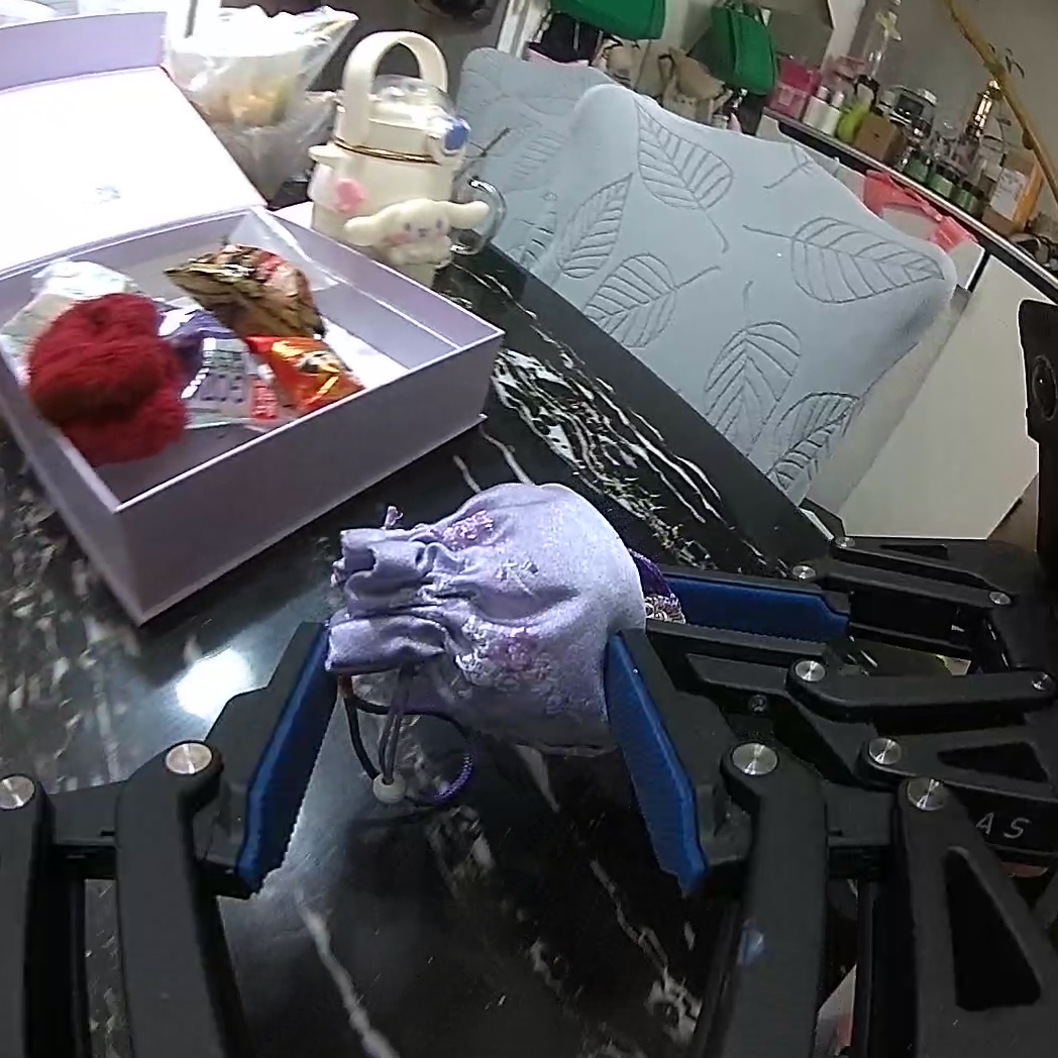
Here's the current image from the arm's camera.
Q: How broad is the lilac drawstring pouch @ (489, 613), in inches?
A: Approximately 2.0 inches.
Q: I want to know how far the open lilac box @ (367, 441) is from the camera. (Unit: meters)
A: It's roughly 0.275 meters from the lens.
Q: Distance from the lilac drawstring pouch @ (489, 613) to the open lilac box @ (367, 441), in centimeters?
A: Somewhere around 17.9 centimeters.
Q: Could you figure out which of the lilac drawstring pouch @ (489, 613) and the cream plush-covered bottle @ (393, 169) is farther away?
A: Looks like the cream plush-covered bottle.
